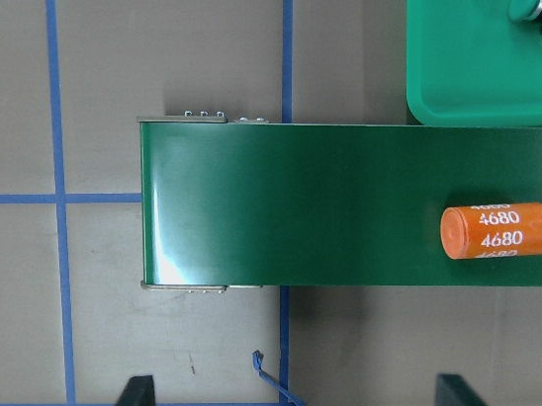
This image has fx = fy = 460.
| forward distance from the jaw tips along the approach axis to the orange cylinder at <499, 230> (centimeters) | 22 |
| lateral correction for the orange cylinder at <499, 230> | right |
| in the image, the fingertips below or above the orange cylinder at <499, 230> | below |
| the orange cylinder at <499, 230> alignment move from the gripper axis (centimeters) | right 19; up 2 |
